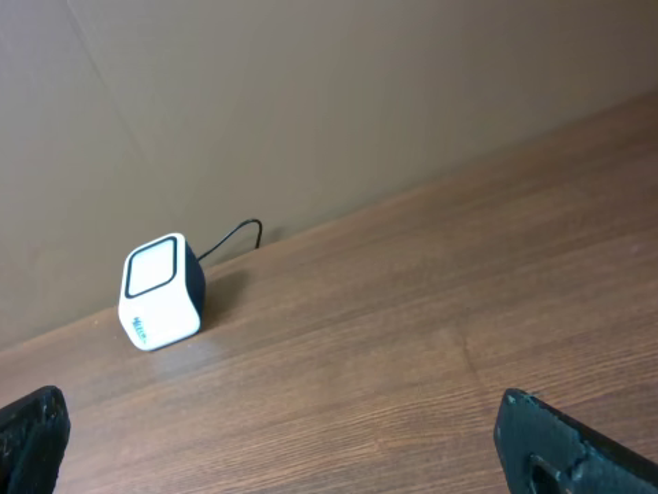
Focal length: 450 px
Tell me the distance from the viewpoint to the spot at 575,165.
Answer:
510 mm
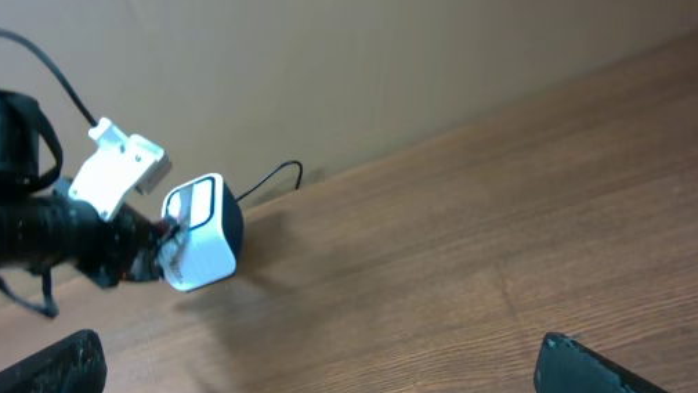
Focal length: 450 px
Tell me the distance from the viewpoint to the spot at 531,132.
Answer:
521 mm
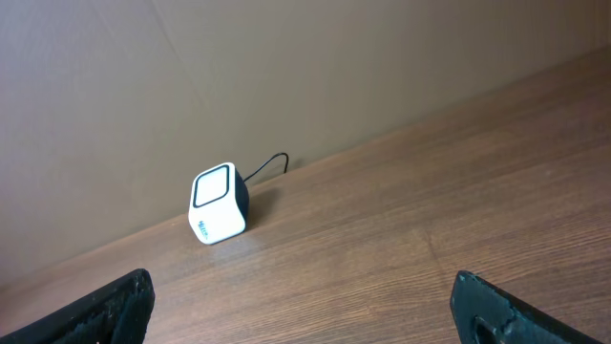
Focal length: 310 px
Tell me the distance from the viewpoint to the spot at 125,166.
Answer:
670 mm
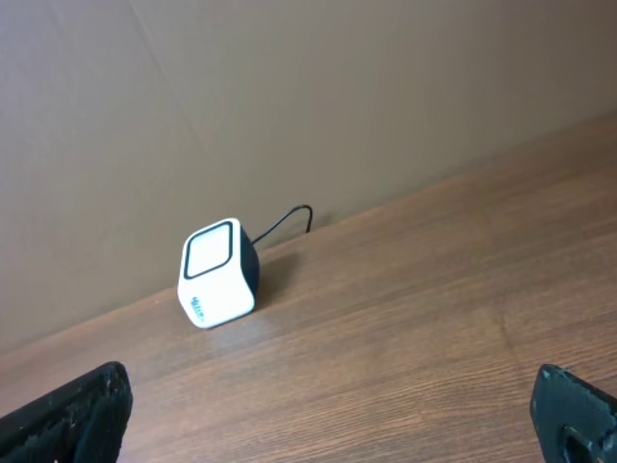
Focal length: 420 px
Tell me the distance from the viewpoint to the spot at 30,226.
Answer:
699 mm
